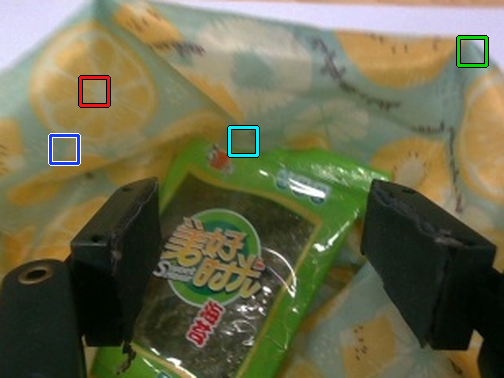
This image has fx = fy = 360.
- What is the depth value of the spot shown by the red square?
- 134 mm
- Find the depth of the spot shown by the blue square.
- 142 mm
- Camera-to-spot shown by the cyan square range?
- 193 mm
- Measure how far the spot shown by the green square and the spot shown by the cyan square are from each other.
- 106 mm
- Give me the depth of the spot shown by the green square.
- 133 mm
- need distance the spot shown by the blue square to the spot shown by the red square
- 29 mm
